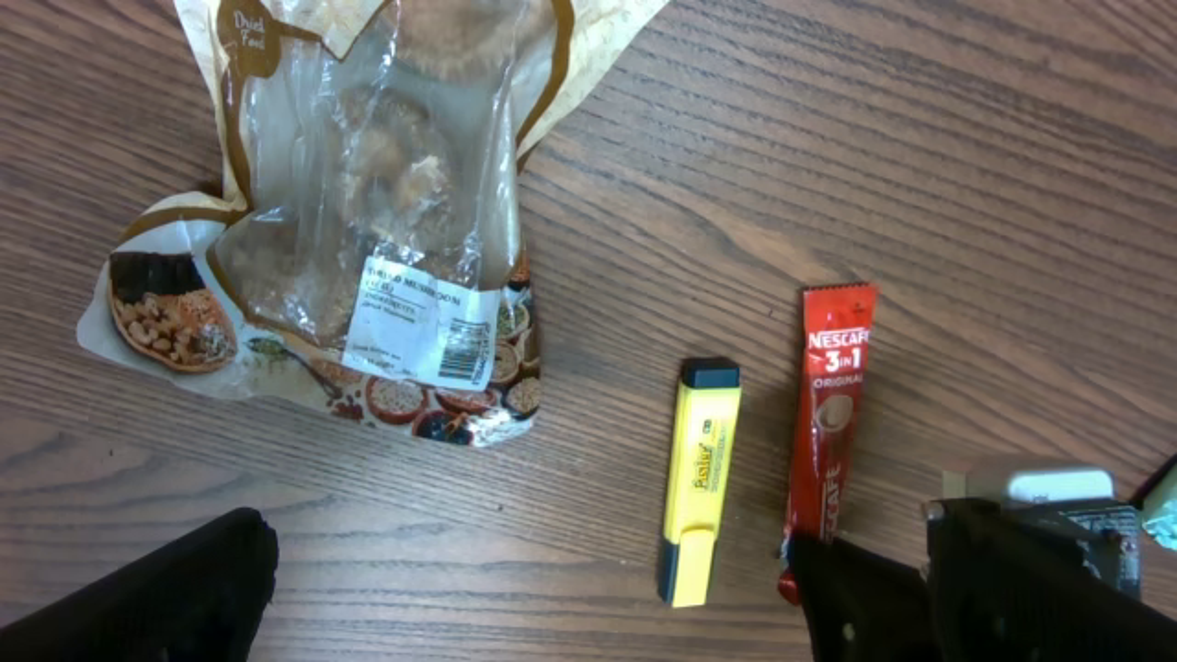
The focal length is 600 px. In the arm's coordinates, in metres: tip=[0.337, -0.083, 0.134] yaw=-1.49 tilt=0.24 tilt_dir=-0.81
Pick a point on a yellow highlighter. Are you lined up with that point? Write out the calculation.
Yellow highlighter: at (708, 387)
Where the gripper would land: (523, 326)
Offset right in the picture ~ 0.073 m
Offset up in the picture ~ -0.031 m
Picture right, in the arm's axes = (cos(yaw), sin(yaw)) = (cos(-1.49), sin(-1.49)) = (0.081, -0.997)
Picture up, in the arm's axes = (-sin(yaw), cos(yaw)) = (0.997, 0.081)
Move = offset right * picture right + offset up * picture up = 0.073 * (0.081, -0.997) + (-0.031) * (0.997, 0.081) = (-0.025, -0.075) m
Target = tip + move = (0.337, -0.083) + (-0.025, -0.075) = (0.312, -0.158) m
Distance to move = sqrt((-0.025)**2 + (-0.075)**2) = 0.079 m
Lined up (within 0.02 m)? 0.079 >= 0.02, so no
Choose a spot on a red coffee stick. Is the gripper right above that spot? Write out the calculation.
Red coffee stick: at (839, 306)
Where the gripper would land: (523, 326)
Offset right in the picture ~ 0.131 m
Offset up in the picture ~ -0.003 m
Picture right, in the arm's axes = (cos(yaw), sin(yaw)) = (cos(-1.49), sin(-1.49)) = (0.081, -0.997)
Picture up, in the arm's axes = (-sin(yaw), cos(yaw)) = (0.997, 0.081)
Move = offset right * picture right + offset up * picture up = 0.131 * (0.081, -0.997) + (-0.003) * (0.997, 0.081) = (0.008, -0.131) m
Target = tip + move = (0.337, -0.083) + (0.008, -0.131) = (0.345, -0.214) m
Distance to move = sqrt(0.008**2 + (-0.131)**2) = 0.131 m
Lined up (within 0.02 m)? 0.131 >= 0.02, so no
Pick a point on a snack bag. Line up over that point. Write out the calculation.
Snack bag: at (324, 287)
Where the gripper would land: (523, 326)
Offset right in the picture ~ -0.062 m
Offset up in the picture ~ 0.018 m
Picture right, in the arm's axes = (cos(yaw), sin(yaw)) = (cos(-1.49), sin(-1.49)) = (0.081, -0.997)
Picture up, in the arm's axes = (-sin(yaw), cos(yaw)) = (0.997, 0.081)
Move = offset right * picture right + offset up * picture up = -0.062 * (0.081, -0.997) + 0.018 * (0.997, 0.081) = (0.013, 0.063) m
Target = tip + move = (0.337, -0.083) + (0.013, 0.063) = (0.350, -0.020) m
Distance to move = sqrt(0.013**2 + 0.063**2) = 0.064 m
Lined up already (within 0.02 m)? 0.064 >= 0.02, so no
